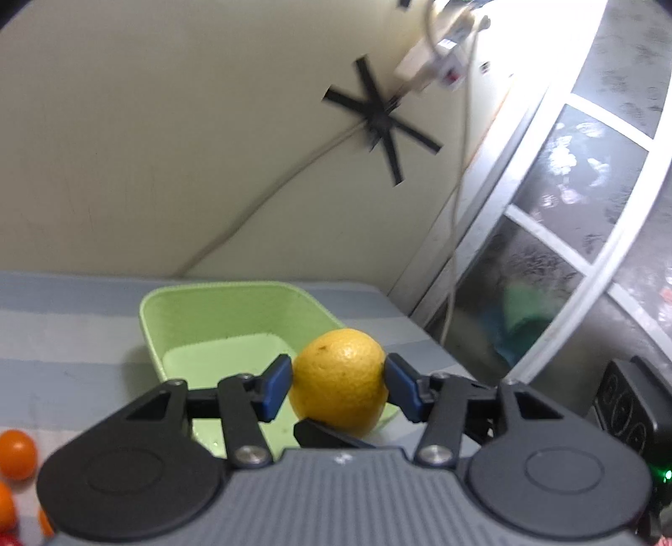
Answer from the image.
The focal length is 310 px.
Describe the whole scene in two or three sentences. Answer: A black and grey gripper with blue pads holds a yellow citrus fruit in front of a light green container on a striped cloth. Small orange-red round items sit at the lower left. Behind them are a pale wall with a cable and crossed strips of black tape, and a white-framed panelled door or window on the right.
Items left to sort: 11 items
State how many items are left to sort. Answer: 11 items
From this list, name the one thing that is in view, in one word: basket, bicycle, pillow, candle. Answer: Basket
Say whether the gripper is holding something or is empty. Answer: The gripper is closed around a round yellow fruit.
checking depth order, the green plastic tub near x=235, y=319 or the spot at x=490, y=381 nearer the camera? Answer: the green plastic tub near x=235, y=319
